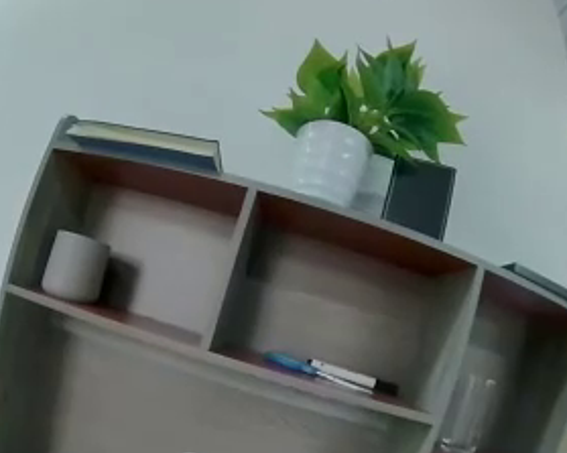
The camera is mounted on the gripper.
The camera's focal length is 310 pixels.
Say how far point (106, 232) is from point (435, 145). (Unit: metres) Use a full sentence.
The estimated distance from point (435, 145) to point (106, 232) is 0.535 m.
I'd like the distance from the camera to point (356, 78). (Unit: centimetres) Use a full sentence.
The range from the camera to point (356, 78) is 41.0 cm.
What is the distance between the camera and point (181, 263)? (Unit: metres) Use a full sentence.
The depth of point (181, 263) is 0.481 m.
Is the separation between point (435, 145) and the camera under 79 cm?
yes
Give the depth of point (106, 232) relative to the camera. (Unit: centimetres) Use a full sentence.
From the lens, point (106, 232) is about 48.9 cm away.
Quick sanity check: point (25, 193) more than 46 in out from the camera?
no
